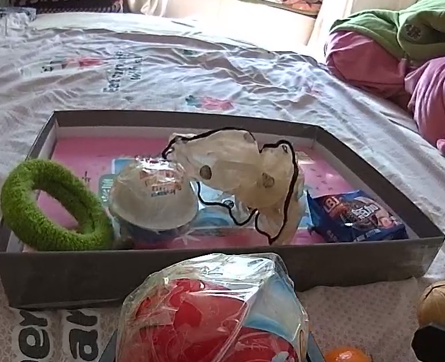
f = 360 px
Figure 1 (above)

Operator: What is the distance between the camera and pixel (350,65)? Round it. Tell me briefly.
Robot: 97 centimetres.
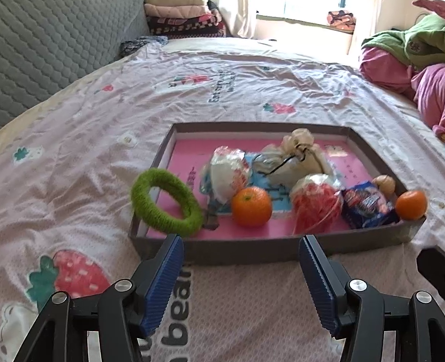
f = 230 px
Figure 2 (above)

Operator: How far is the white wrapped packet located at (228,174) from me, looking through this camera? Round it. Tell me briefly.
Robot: The camera is 23 centimetres from the white wrapped packet located at (228,174).
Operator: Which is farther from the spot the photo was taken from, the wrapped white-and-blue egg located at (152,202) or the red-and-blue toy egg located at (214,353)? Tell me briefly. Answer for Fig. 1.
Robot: The wrapped white-and-blue egg sits farther back.
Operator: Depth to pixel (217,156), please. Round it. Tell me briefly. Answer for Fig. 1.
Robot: About 20 centimetres.
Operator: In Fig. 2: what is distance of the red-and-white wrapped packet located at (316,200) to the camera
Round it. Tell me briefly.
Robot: Close to 19 centimetres.
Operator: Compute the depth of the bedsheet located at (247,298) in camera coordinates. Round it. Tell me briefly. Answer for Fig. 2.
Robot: Somewhere near 17 centimetres.
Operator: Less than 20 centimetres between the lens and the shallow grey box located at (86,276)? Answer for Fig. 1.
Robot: yes
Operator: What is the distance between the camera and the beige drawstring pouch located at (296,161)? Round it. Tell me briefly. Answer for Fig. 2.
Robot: 25 centimetres.
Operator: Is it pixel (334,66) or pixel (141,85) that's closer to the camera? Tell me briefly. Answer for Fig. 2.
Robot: Pixel (141,85) is closest.
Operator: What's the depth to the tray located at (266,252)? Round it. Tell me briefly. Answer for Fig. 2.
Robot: Somewhere near 19 centimetres.
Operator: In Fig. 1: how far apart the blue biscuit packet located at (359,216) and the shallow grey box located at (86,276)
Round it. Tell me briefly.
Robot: About 18 centimetres apart.
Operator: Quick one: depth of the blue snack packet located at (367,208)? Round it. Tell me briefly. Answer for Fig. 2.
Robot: 20 centimetres, roughly.
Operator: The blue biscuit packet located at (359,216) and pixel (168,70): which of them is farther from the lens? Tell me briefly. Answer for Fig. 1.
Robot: It would be pixel (168,70).
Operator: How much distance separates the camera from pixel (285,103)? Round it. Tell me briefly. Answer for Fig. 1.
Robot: 59 centimetres from the camera.
